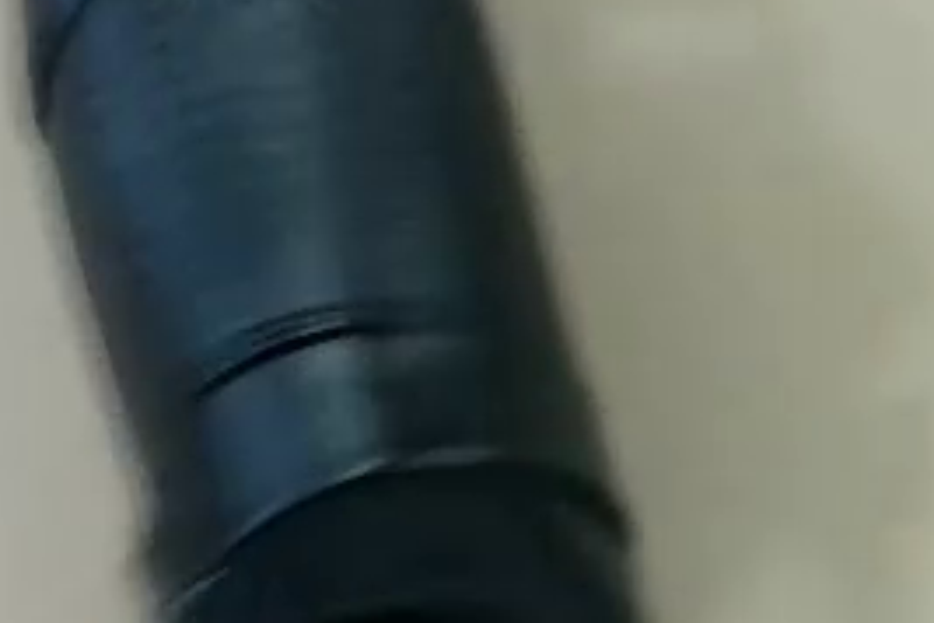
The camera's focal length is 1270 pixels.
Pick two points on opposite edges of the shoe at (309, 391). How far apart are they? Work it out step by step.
Real span ~ 6.7 cm
Edges: (136, 440), (560, 321)
Apparent span = sqrt((560 - 136)**2 + (440 - 321)**2) = 440 px
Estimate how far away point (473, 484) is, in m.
0.17
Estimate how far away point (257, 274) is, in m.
0.17
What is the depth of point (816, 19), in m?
0.23
